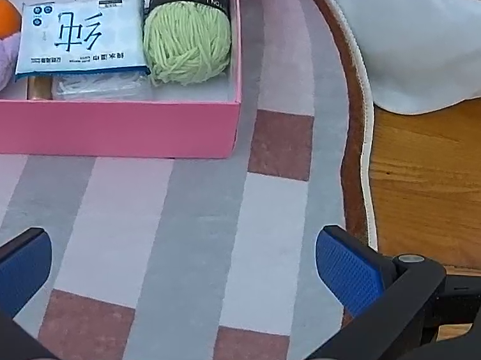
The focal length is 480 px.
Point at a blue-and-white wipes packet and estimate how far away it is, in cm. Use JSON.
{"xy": [80, 38], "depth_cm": 40.2}
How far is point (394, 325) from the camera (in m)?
0.067
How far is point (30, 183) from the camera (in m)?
0.395
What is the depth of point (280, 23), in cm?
44.6
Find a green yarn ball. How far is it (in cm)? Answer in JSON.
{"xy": [187, 32], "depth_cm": 38.3}
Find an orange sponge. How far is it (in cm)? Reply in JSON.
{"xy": [2, 18], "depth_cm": 42.9}
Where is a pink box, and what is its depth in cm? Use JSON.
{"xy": [68, 124], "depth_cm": 35.0}
